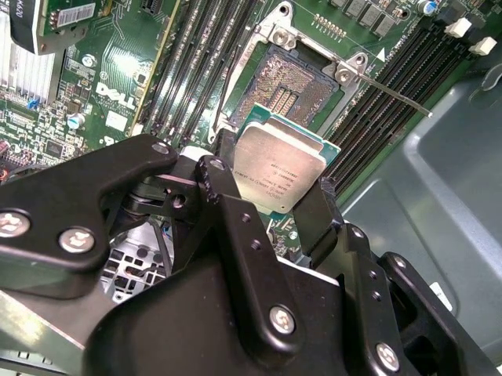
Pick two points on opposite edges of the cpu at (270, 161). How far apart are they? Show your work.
True span: about 4.2 cm
Endpoints: (236, 142), (311, 185)
Apparent span = sqrt((311 - 236)^2 + (185 - 142)^2) = 86 px
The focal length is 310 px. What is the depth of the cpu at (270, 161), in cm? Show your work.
Distance = focal length * true span / apparent span = 310 * 4.2 / 86 = 15.1 cm
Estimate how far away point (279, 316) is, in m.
0.063
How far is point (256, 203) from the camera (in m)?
0.159
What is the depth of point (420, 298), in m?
0.099
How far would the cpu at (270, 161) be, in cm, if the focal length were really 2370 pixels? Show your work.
Distance = focal length * true span / apparent span = 2370 * 4.2 / 86 = 115.7 cm
